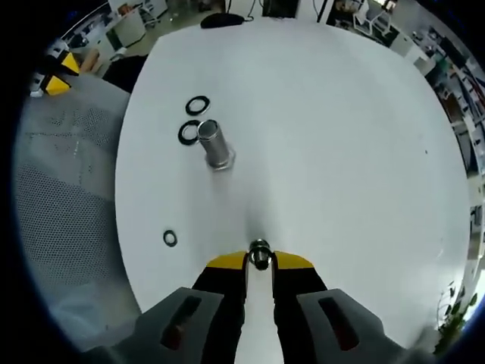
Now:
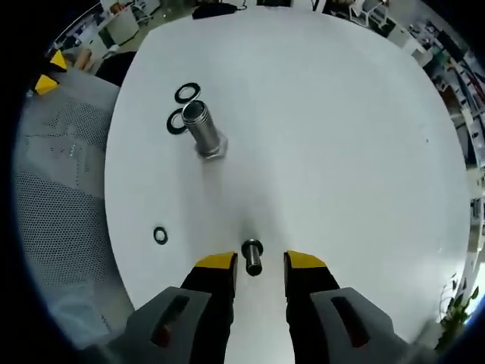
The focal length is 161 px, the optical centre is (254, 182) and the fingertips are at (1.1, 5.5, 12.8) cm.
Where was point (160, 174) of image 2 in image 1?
[171, 180]
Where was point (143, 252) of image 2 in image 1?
[153, 254]
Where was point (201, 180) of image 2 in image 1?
[210, 188]
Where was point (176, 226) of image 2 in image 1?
[184, 230]
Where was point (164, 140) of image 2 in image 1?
[175, 149]
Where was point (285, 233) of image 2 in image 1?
[286, 237]
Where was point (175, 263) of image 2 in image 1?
[183, 264]
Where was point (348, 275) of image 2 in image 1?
[344, 278]
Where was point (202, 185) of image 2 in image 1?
[211, 193]
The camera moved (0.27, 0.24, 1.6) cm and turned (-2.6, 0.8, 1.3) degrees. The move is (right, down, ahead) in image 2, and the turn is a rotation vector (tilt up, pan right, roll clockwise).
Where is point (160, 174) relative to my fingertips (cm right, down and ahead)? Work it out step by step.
In image 1: (171, 180)
Lens distortion: too large to triangulate
Depth by eye: about 15.1 cm
Right of the camera: about -10.0 cm
Down from the camera: about -0.9 cm
Offset = (right, down, depth) - fingertips = (-10.0, -0.9, 15.1) - (1.1, 5.5, 12.8) = (-11.1, -6.4, 2.3) cm
If I closed now, would that point be between the fingertips? no
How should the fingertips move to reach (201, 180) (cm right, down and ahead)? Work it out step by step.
In image 1: (210, 188)
Lens distortion: small
With the camera's turn undone = (210, 188) rotated by (2.6, -0.8, -1.3) degrees = (208, 182)
Disparity in x = 208 - 201 = 7 px, too small to triangulate
Depth by eye: about 15.2 cm
Right of the camera = (x - centre x) * depth / focal length = (201 - 254) * 15.2 / 161 = -5.0 cm
Down from the camera = (y - centre y) * depth / focal length = (180 - 182) * 15.2 / 161 = -0.2 cm
Offset = (right, down, depth) - fingertips = (-5.0, -0.2, 15.2) - (1.1, 5.5, 12.8) = (-6.1, -5.7, 2.4) cm
If I closed now, would that point be between the fingertips? no
